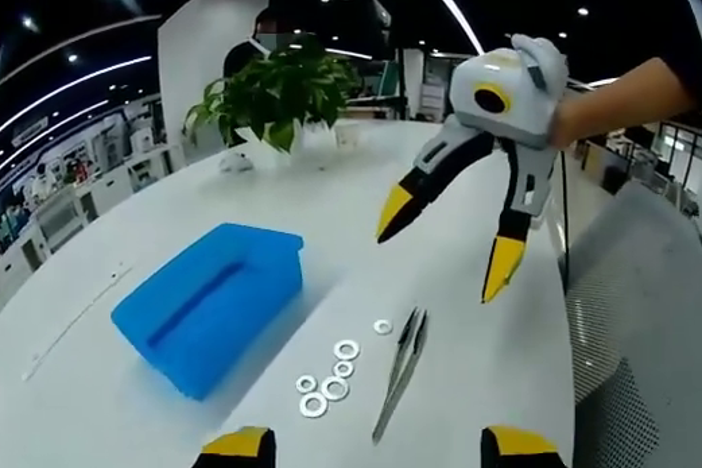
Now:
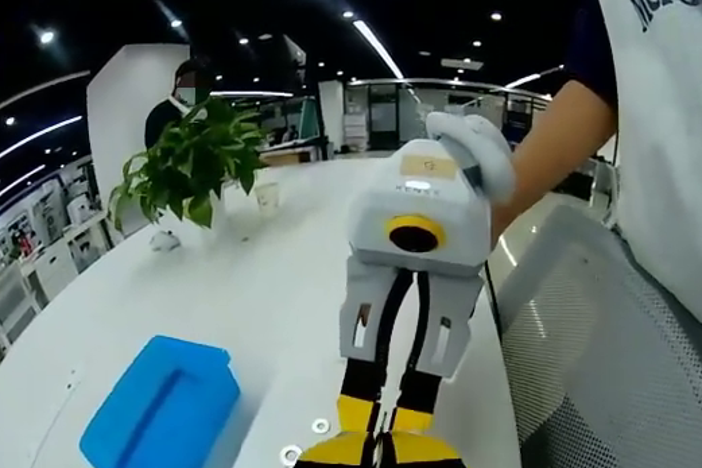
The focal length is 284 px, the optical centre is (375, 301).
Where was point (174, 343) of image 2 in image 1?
[242, 229]
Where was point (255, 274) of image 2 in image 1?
[330, 196]
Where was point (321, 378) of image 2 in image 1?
[389, 285]
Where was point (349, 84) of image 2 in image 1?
[431, 55]
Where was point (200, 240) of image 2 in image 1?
[274, 165]
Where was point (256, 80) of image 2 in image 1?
[335, 38]
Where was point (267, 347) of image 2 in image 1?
[337, 253]
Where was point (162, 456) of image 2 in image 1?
[201, 338]
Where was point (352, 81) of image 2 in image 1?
[434, 52]
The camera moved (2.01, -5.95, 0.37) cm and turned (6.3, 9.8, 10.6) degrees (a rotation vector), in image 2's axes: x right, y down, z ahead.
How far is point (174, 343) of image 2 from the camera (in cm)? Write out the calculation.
In image 1: (242, 229)
Lens distortion: too large to triangulate
Estimated depth ≈ 24.1 cm
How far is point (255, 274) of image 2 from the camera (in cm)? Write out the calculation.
In image 1: (330, 196)
Lens distortion: too large to triangulate
Estimated depth ≈ 44.7 cm
